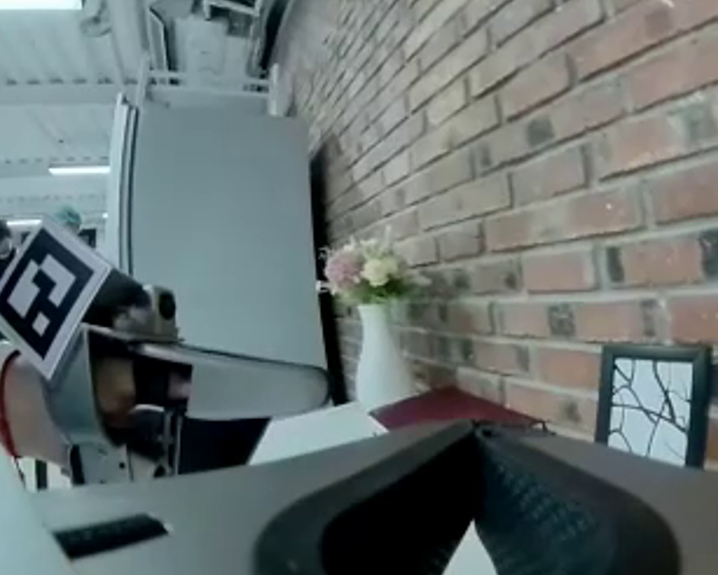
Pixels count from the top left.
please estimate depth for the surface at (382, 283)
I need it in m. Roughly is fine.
Maybe 0.57 m.
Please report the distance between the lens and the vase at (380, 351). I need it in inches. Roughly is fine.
Around 25 in.
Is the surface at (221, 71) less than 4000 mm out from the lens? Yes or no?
Yes.
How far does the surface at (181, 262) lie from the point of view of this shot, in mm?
Somewhere near 939 mm.
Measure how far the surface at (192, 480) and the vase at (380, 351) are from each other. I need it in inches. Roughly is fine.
Close to 22 in.
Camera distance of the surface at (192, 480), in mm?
Depth: 69 mm.
